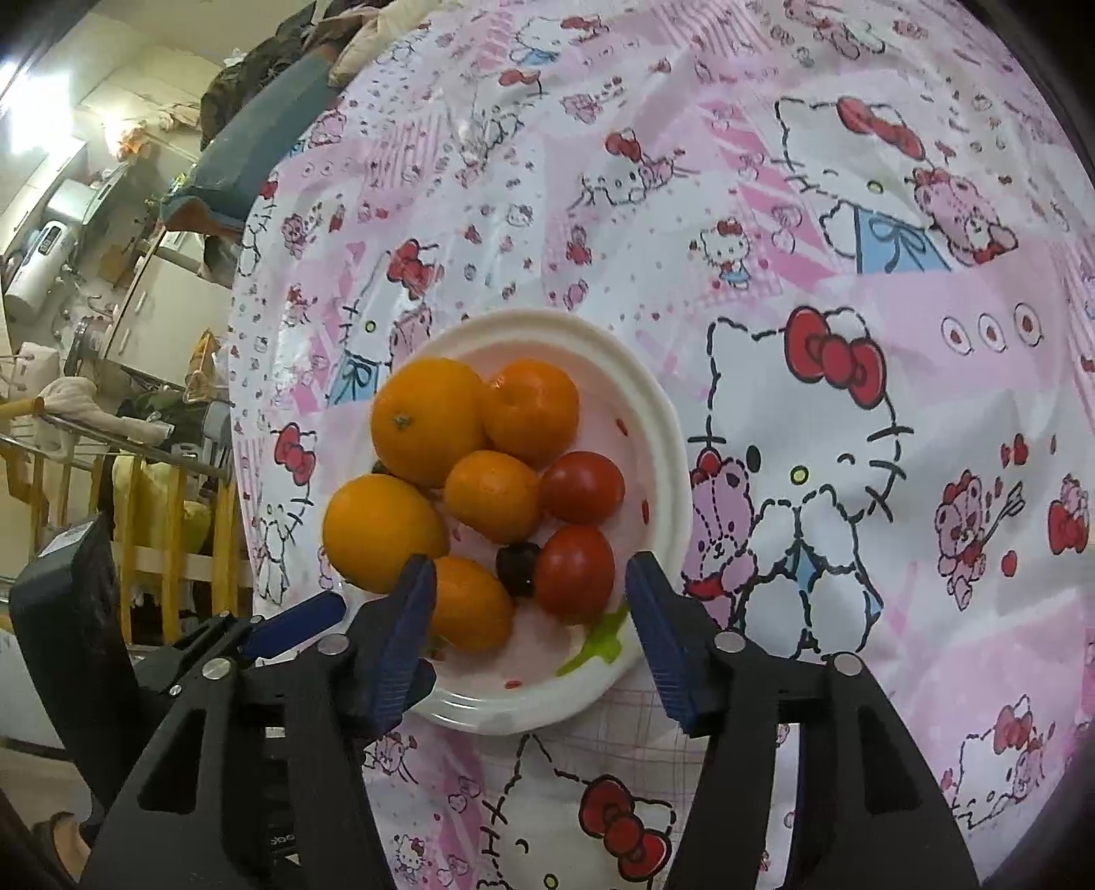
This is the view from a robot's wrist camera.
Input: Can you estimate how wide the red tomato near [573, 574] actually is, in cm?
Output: ~3.0 cm
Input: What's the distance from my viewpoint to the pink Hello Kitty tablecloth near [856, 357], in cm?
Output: ~11.8 cm
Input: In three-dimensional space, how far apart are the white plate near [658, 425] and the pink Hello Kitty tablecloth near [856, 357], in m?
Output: ~0.083 m
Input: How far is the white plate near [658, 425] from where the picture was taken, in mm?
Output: ~150 mm
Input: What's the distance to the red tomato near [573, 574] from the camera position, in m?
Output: ~0.147 m
